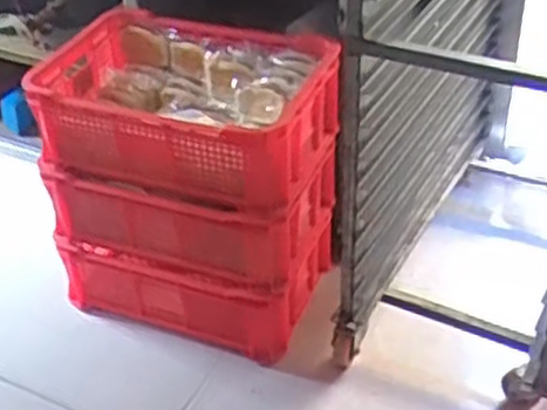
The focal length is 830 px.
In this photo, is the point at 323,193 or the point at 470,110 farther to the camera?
the point at 470,110

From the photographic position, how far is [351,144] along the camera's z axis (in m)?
1.334

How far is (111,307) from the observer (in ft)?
5.449

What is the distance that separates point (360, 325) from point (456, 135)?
1.567ft

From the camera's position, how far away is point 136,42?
5.279ft

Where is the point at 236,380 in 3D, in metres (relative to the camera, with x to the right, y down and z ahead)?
(-0.070, 0.325, 1.555)

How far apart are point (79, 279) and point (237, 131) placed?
0.535 m

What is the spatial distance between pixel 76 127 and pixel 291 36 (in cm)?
43.0

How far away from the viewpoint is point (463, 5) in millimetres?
1630

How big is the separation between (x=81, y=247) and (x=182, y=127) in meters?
0.384

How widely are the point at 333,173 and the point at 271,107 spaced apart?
212 mm

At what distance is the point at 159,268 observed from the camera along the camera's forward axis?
61.23 inches

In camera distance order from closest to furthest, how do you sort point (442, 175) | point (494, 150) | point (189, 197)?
point (189, 197)
point (442, 175)
point (494, 150)

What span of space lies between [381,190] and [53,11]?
2.678 feet

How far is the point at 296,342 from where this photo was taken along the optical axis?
1.581 m

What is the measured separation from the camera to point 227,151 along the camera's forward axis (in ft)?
4.364

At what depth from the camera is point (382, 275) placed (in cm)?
155.4

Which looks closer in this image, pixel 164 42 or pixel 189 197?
pixel 189 197

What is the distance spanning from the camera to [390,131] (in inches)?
55.87

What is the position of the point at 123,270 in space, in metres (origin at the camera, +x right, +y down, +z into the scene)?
(-0.287, 0.125, 1.587)

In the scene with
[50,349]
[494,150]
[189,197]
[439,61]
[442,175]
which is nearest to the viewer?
[439,61]

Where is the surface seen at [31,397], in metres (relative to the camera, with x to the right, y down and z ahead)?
(-0.444, 0.353, 1.517)
